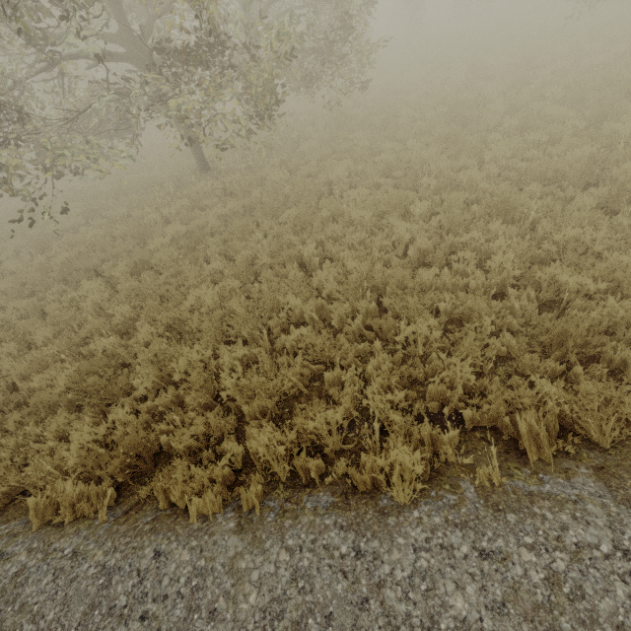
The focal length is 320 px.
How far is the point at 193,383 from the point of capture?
4.63 meters

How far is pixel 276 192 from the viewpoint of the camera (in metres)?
9.67

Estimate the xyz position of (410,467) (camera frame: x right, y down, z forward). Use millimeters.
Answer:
(912, 1460, 3023)

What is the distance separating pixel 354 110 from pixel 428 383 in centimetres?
1435

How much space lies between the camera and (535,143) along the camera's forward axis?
774 centimetres

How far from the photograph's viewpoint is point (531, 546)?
250 cm

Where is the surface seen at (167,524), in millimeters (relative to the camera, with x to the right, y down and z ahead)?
(-1600, 2249, 3402)

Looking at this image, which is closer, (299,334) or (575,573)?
(575,573)

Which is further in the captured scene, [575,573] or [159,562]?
[159,562]

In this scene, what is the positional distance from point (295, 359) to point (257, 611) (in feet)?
9.09

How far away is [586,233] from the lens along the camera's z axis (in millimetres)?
4766

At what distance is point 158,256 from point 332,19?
15.8 metres

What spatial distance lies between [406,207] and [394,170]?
1983 millimetres

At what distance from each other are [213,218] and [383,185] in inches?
193

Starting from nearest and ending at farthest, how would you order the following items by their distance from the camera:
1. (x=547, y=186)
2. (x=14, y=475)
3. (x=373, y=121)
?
(x=14, y=475) → (x=547, y=186) → (x=373, y=121)

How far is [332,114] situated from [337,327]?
1374cm

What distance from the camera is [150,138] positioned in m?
22.0

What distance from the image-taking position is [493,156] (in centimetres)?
790

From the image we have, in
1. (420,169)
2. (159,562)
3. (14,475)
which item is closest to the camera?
(159,562)

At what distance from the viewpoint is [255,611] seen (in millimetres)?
2611

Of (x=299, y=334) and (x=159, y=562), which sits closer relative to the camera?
(x=159, y=562)

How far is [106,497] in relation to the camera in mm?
3738
